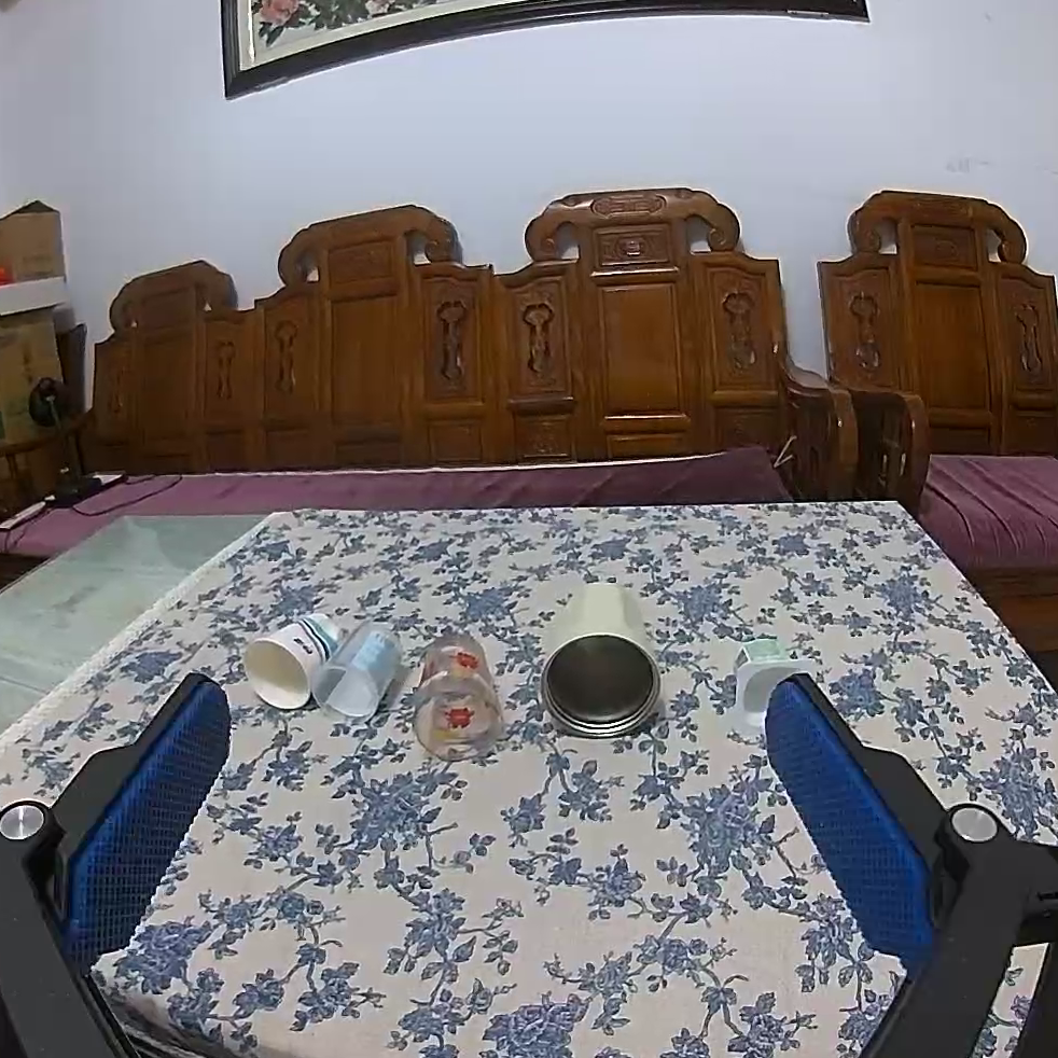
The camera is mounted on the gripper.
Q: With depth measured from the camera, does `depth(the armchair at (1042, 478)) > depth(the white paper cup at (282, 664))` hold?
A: yes
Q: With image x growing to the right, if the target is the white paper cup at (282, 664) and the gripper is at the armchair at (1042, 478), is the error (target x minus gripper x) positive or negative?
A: negative
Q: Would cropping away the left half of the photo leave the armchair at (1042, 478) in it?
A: yes
